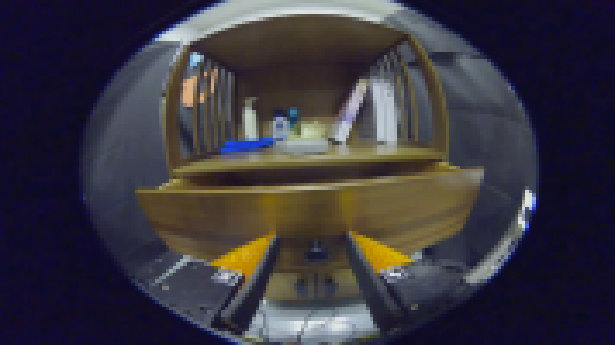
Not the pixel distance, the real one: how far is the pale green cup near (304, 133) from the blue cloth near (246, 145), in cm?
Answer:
about 24.2 cm
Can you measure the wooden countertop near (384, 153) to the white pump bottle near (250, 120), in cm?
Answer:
about 42.9 cm
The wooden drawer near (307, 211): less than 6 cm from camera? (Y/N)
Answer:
N
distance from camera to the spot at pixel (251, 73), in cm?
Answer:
about 45.3 cm
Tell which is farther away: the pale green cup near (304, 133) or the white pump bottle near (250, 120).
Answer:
the white pump bottle
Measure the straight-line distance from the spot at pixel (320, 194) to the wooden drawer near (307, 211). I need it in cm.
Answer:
about 2.2 cm
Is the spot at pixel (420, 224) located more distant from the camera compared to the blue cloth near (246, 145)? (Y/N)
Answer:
N
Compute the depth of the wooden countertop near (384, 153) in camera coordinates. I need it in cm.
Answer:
about 22.7 cm
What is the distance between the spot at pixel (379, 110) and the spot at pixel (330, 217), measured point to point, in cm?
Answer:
about 37.6 cm
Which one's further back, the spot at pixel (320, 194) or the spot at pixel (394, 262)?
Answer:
the spot at pixel (320, 194)
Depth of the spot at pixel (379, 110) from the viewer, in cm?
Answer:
about 36.5 cm
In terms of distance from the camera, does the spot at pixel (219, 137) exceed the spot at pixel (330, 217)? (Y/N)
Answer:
Y
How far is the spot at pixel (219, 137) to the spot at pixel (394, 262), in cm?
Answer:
about 52.8 cm
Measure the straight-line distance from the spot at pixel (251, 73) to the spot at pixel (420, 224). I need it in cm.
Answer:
about 72.3 cm
